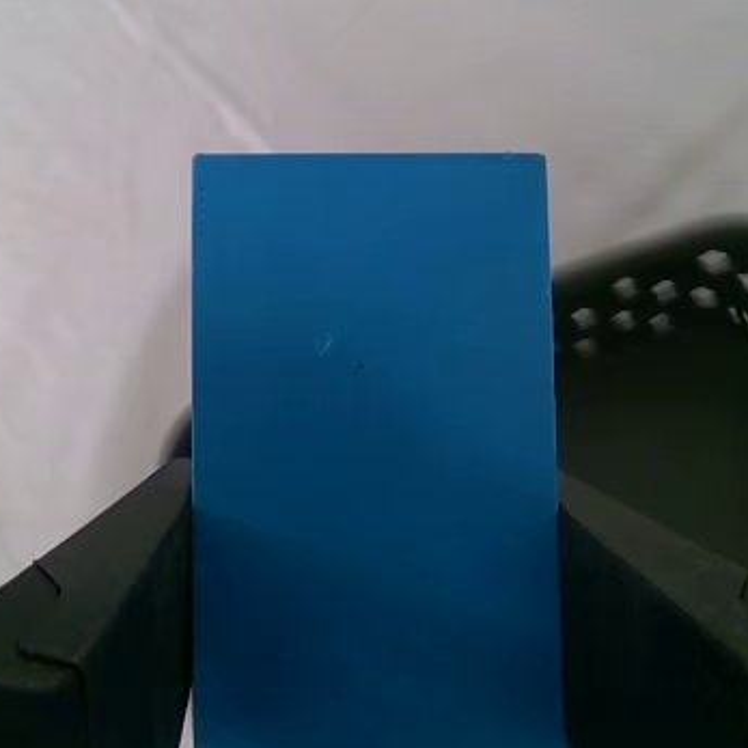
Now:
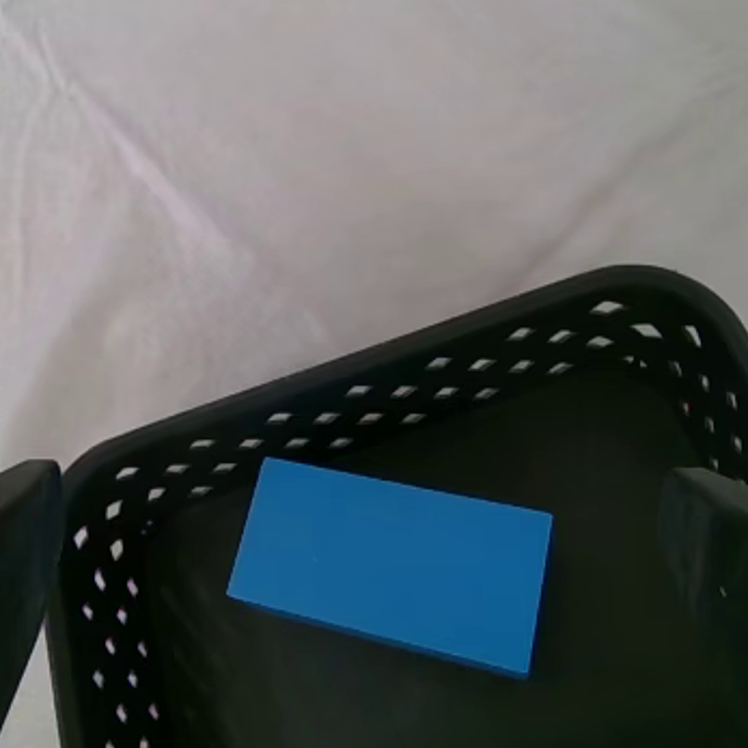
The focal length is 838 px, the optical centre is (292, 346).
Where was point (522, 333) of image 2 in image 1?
[624, 282]
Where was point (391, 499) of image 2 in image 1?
moved
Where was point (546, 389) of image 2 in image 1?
[648, 342]
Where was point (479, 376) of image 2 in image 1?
[579, 325]
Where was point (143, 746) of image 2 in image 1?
hidden
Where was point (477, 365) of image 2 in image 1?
[578, 314]
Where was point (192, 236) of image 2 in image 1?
hidden
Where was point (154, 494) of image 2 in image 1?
hidden
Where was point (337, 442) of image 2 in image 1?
moved
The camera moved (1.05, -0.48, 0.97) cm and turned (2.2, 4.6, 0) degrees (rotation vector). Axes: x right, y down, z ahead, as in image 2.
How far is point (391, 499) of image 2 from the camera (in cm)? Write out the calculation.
Same point in image 1: it moved, so can't triangulate
Depth ≈ 22.4 cm
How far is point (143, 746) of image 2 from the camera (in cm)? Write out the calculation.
Same point in image 1: hidden, so can't triangulate
Depth ≈ 23.2 cm
